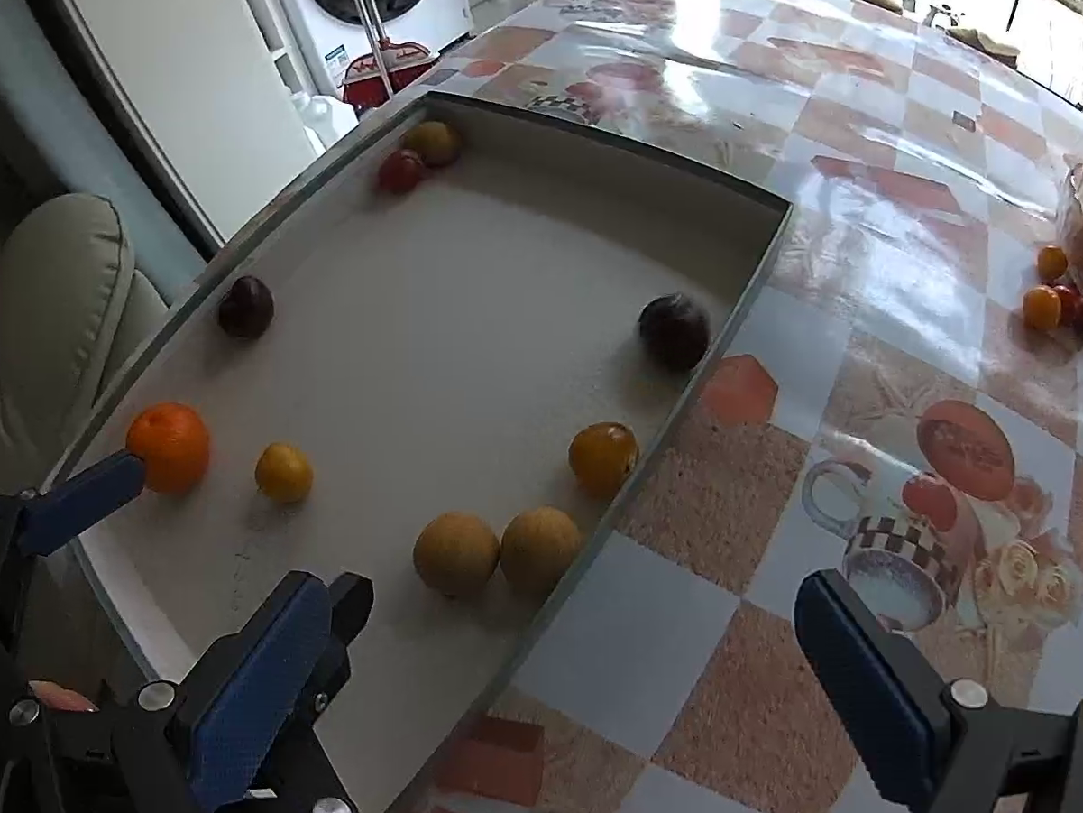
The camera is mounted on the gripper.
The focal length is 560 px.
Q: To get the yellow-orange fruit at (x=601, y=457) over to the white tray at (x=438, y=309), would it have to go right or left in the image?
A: left
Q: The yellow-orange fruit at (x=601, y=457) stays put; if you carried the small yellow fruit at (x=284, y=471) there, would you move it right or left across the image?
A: right
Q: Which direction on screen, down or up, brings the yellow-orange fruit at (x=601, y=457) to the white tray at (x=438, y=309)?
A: up
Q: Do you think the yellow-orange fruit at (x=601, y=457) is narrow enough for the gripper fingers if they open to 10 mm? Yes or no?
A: no
